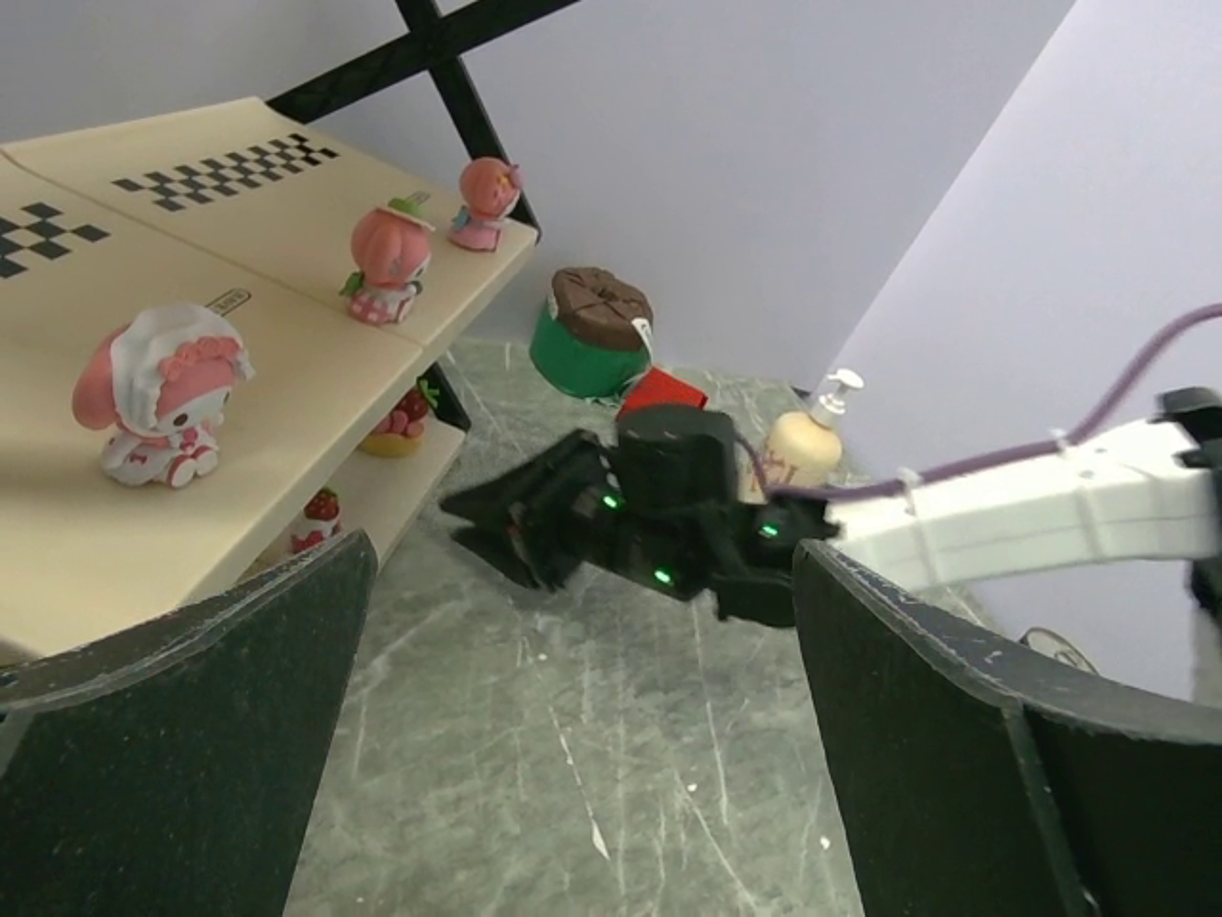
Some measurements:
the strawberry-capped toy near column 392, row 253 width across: 37 mm
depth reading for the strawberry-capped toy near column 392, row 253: 361 mm
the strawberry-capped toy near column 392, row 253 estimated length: 63 mm
